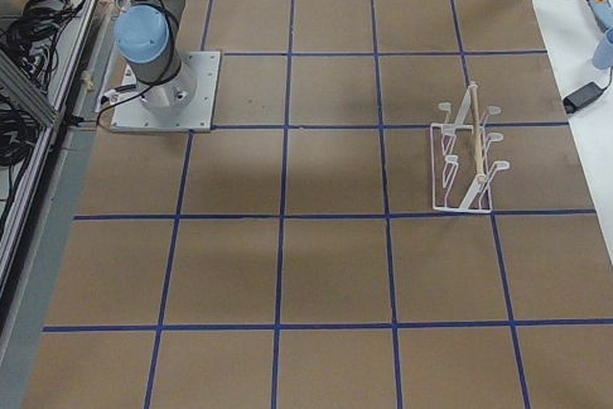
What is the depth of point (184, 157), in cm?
114.0
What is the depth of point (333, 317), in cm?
95.4
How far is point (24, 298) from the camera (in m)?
1.771
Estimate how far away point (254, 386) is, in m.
0.891
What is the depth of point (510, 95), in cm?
122.2
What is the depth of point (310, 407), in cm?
87.3
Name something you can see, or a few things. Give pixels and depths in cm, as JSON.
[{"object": "white cup rack", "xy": [463, 172], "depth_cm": 111.0}]
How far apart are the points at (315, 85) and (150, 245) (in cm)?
56.8
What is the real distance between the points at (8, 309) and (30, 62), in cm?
104.0
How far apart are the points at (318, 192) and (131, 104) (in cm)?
53.8
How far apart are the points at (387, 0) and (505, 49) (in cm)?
37.1
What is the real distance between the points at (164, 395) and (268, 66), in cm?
81.0
